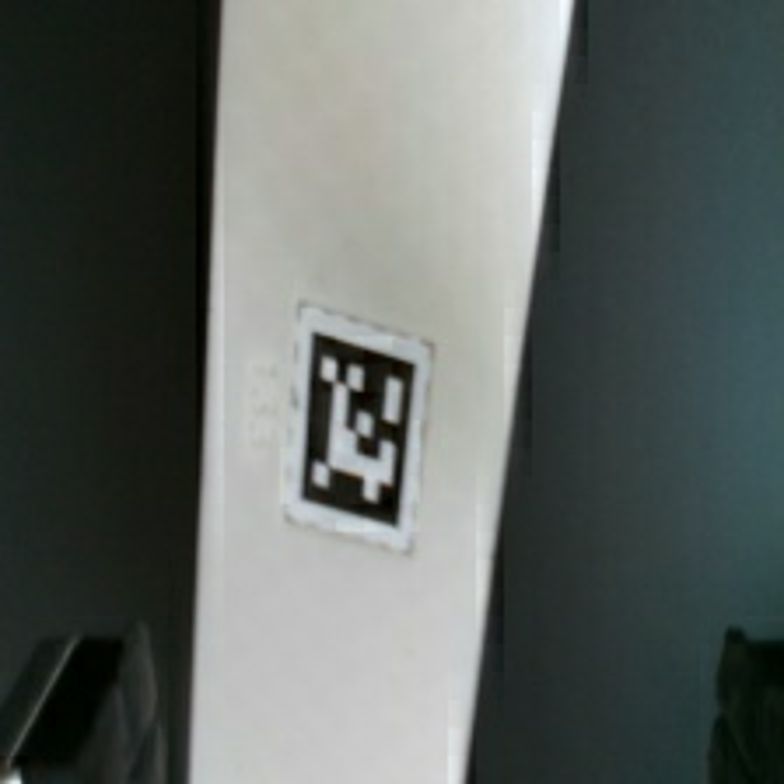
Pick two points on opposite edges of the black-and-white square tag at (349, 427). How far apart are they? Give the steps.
Physical size ≈ 2.4 cm
Edges: (296, 423), (422, 434)
Apparent size = √((422 - 296)² + (434 - 423)²) = 126 px
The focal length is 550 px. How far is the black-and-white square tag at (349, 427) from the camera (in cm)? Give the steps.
Depth = focal length · physical size / apparent size = 550 · 2.4 / 126 = 10.5 cm
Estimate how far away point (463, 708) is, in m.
0.118
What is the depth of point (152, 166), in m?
0.129
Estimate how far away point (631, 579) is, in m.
0.149
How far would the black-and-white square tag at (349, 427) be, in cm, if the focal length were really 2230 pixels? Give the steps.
Depth = focal length · physical size / apparent size = 2230 · 2.4 / 126 = 42.5 cm
